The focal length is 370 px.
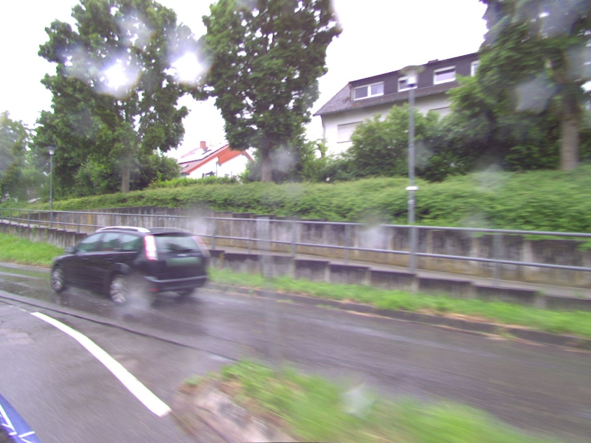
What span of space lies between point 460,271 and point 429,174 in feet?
23.8

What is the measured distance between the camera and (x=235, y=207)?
1381cm

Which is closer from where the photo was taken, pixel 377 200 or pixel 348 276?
pixel 348 276

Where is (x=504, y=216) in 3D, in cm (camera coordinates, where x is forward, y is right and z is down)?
(853, 478, -11)

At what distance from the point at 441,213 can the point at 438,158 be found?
24.0 feet

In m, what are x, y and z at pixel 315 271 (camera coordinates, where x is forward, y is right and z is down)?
(8.50, 0.45, 1.13)

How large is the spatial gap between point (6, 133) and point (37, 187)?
22.4 feet

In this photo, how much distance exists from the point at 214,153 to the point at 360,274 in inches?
1636

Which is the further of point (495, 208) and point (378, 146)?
point (378, 146)

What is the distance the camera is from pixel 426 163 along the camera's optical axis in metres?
15.1

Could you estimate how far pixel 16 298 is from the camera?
7642 mm

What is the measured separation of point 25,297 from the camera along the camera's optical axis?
7752 mm

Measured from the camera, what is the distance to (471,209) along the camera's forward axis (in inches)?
353

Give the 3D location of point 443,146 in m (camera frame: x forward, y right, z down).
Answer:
(15.49, 6.17, -3.04)

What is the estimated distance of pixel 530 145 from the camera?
1361cm

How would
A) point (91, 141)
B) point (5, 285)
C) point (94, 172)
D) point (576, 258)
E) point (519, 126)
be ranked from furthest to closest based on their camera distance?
1. point (94, 172)
2. point (91, 141)
3. point (519, 126)
4. point (5, 285)
5. point (576, 258)

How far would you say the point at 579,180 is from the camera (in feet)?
30.0

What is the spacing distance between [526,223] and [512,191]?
2.80ft

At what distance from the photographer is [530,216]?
8306mm

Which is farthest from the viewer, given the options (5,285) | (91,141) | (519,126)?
(91,141)

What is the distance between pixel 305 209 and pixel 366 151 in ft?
22.2

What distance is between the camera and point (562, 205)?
26.0 feet
